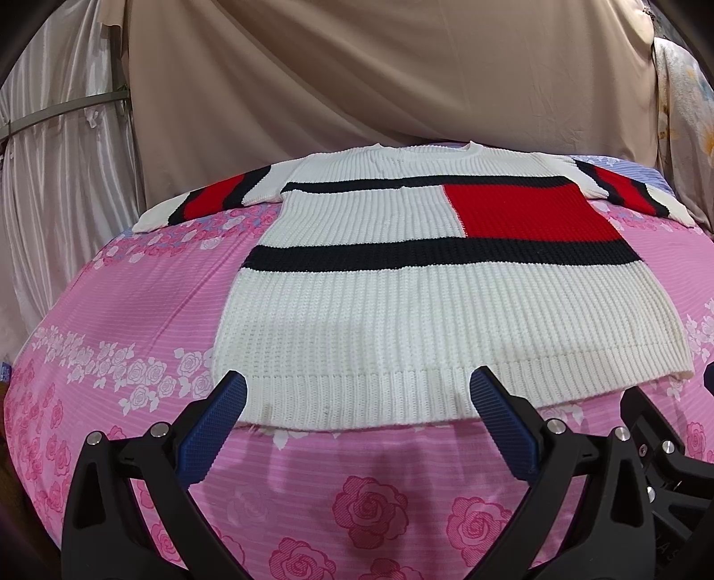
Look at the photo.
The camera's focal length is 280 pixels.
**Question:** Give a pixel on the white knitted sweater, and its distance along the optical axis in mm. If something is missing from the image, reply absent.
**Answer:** (358, 312), 204 mm

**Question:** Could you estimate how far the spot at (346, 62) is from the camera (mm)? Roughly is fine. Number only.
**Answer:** 410

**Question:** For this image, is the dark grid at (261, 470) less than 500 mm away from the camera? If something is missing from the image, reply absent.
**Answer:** absent

